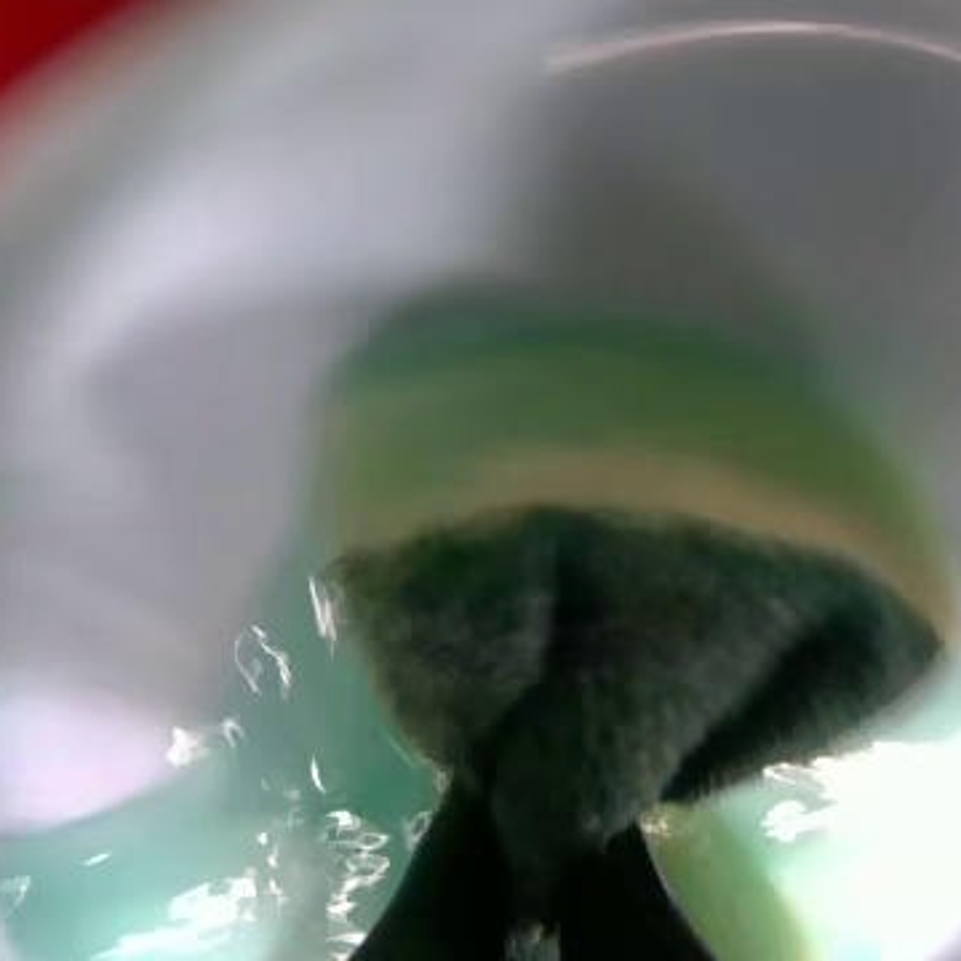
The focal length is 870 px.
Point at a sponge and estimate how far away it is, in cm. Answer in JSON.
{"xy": [572, 545], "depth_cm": 9.5}
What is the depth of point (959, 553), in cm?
11.0
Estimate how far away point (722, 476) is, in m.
0.098
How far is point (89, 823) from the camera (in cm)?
10.1
